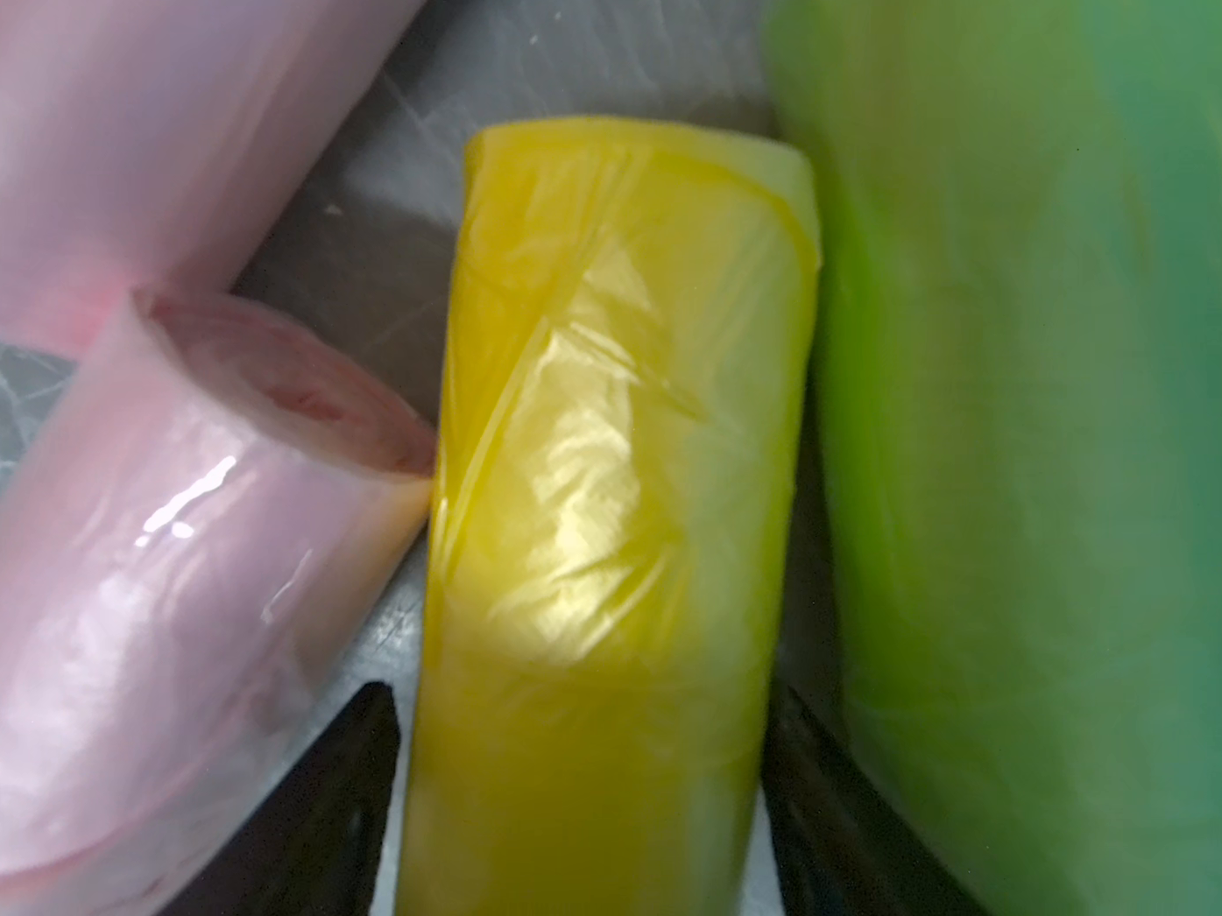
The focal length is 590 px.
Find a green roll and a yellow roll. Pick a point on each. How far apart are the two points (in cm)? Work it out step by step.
Green roll: pixel (1051, 412), depth ~ 6.7 cm
Yellow roll: pixel (604, 458), depth ~ 6.6 cm
Offset in the image plane ~ 5.1 cm
Depth offset = 6.7 - 6.6 = 0.1 cm
Straight-line distance = sqrt(offset in the image plane**2 + depth offset**2) = sqrt(5.1**2 + 0.1**2) = 5.1 cm
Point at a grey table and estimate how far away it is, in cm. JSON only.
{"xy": [569, 3], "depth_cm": 10.7}
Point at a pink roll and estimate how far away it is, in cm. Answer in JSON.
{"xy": [159, 594], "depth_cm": 6.5}
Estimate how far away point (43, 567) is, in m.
0.065
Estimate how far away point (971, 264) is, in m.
0.068
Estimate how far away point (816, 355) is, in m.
0.086
